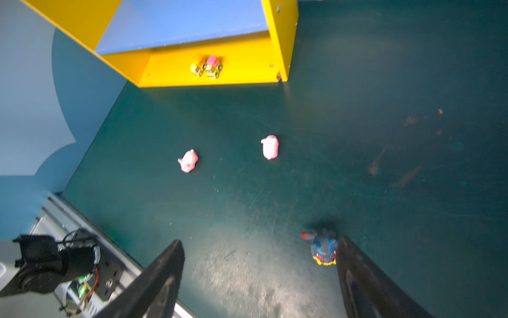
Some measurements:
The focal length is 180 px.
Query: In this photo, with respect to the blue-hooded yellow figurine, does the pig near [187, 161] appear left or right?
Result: left
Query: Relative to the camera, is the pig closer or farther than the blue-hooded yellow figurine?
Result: farther
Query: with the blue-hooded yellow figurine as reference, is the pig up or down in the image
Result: up
